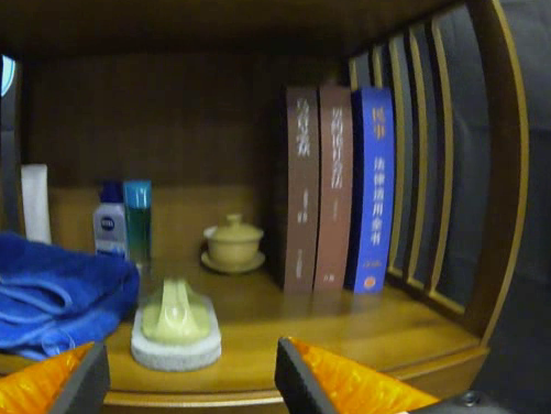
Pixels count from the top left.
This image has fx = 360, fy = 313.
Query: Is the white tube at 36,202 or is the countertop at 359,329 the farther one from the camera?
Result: The white tube.
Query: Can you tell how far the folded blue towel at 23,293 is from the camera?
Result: 248 mm.
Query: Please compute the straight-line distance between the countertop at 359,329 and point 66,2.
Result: 478 mm.
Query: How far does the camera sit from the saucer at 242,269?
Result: 481 mm.
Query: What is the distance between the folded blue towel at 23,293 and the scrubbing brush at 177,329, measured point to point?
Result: 143 mm.
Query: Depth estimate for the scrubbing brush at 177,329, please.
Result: 255 mm.
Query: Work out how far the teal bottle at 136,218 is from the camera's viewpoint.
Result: 455 mm.
